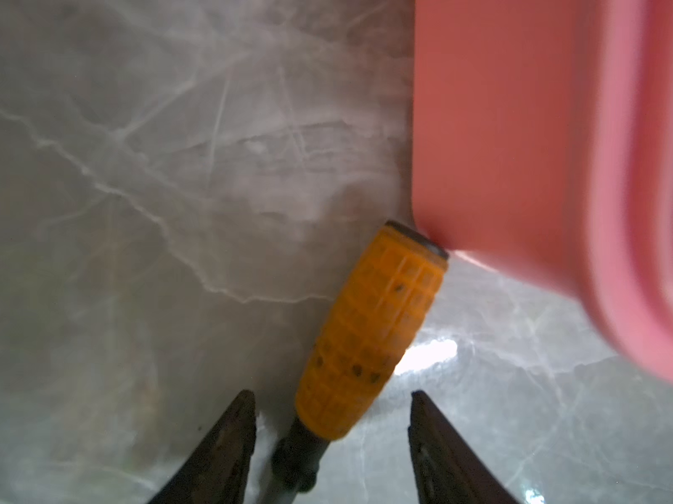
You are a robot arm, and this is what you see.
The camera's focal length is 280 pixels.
Looking at this photo, is the spot at (x=29, y=321) or the spot at (x=449, y=417) farther from where the picture was taken?
A: the spot at (x=449, y=417)
B: the spot at (x=29, y=321)
A
How far away does the spot at (x=68, y=388) sit from the point where this was shot?
A: 63 millimetres
B: 90 millimetres
B
Please estimate how far the spot at (x=149, y=80) lies from the spot at (x=261, y=304).
A: 74 millimetres
B: 154 millimetres
C: 35 millimetres
D: 17 millimetres
A
How far back from the lens is the spot at (x=261, y=304)?
A: 51 millimetres
B: 188 millimetres
C: 361 millimetres
D: 98 millimetres
D
Length of the straight line joining the spot at (x=117, y=260) and the spot at (x=68, y=388)?
A: 76 millimetres
B: 24 millimetres
C: 137 millimetres
D: 43 millimetres
D
